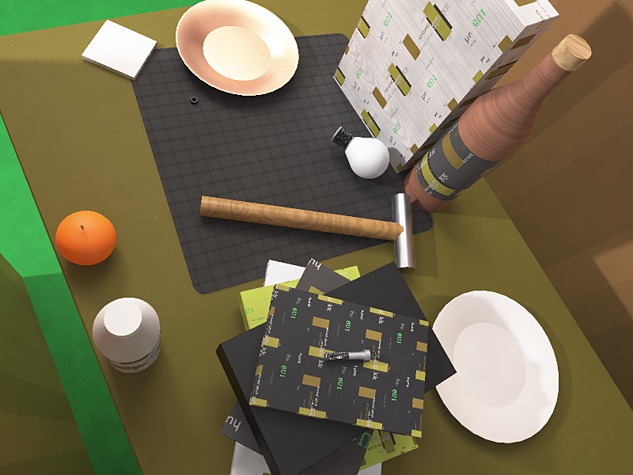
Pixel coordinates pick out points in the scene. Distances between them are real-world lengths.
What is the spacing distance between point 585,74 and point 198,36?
657mm

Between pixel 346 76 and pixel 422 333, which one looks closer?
pixel 422 333

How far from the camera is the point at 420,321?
51.8 cm

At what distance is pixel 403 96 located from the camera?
2.109 ft

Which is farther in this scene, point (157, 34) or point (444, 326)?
point (157, 34)

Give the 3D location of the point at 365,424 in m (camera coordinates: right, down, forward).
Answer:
(0.047, 0.179, 0.461)

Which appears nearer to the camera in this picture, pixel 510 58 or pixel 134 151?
pixel 510 58

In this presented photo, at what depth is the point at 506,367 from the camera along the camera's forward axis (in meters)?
0.650

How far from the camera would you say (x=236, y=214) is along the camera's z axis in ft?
1.979

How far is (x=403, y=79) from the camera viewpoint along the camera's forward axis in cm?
63.0

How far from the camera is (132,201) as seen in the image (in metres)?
0.594

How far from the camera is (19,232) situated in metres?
1.368

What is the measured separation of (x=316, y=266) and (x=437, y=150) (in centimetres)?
22.6

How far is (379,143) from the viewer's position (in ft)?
2.181

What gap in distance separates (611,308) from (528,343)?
0.410 m

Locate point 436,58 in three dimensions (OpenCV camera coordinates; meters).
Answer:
(0.143, -0.212, 0.571)

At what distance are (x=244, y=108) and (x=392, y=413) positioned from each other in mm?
456
